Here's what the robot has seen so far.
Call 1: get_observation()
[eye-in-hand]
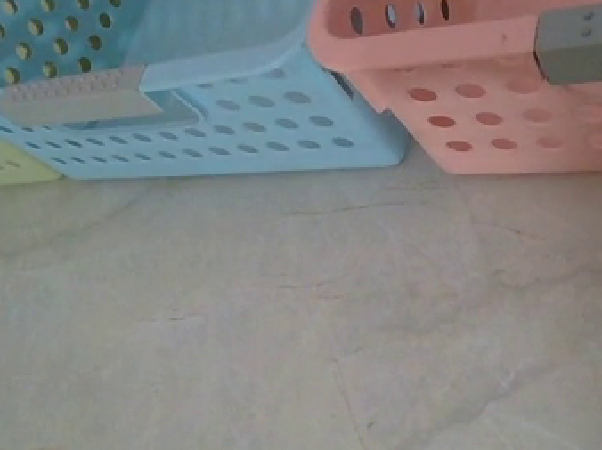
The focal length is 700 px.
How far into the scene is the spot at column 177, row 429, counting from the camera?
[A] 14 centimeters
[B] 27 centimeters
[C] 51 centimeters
B
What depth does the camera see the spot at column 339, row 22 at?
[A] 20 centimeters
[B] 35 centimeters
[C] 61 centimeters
A
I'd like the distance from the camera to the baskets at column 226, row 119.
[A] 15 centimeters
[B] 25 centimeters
B
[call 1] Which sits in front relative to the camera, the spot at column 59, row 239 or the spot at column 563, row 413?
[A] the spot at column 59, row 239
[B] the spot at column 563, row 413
B
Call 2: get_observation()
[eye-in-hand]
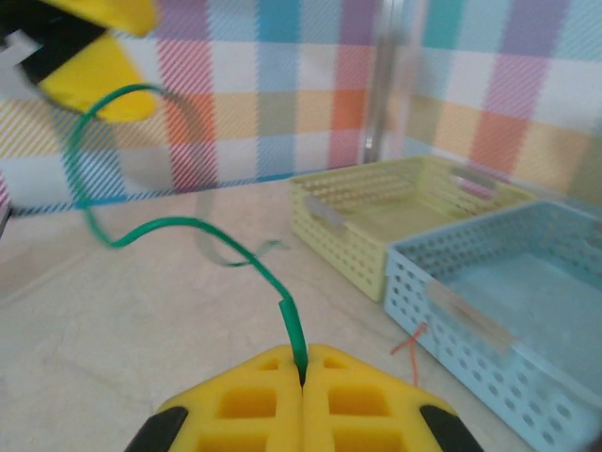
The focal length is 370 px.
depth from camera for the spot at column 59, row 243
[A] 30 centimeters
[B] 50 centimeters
B
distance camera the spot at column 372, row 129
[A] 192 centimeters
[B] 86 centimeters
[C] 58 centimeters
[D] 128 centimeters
B
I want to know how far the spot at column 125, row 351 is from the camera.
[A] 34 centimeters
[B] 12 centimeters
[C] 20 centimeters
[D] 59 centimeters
A
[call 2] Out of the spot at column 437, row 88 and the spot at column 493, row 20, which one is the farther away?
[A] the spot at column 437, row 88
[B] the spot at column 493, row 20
A
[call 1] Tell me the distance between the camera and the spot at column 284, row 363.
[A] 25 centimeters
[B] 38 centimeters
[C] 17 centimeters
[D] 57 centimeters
A
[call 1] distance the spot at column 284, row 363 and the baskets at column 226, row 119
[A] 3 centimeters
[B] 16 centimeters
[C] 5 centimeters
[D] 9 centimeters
D
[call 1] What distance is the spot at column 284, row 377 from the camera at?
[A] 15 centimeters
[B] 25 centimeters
B
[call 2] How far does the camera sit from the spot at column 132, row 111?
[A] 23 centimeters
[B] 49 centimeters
A
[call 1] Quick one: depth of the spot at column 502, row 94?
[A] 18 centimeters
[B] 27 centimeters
A
